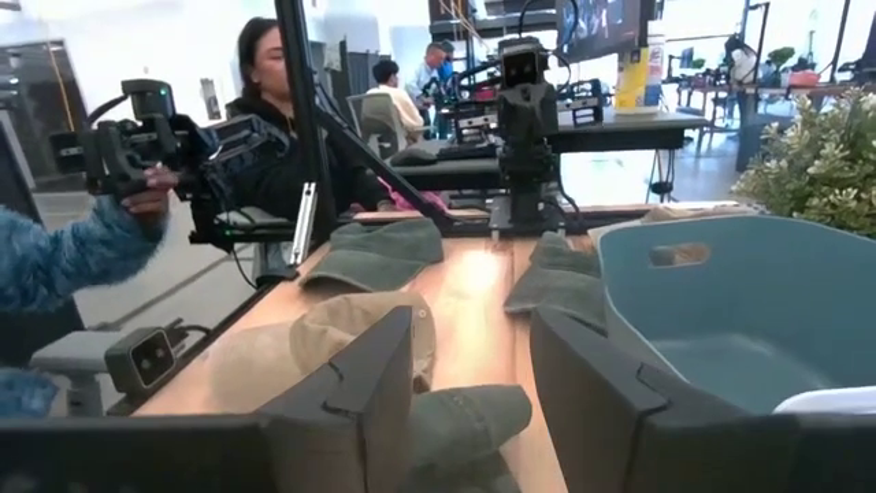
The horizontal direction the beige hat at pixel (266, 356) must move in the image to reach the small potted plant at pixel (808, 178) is right.
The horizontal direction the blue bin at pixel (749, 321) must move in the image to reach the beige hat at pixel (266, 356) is left.
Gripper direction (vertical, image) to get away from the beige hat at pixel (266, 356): up.
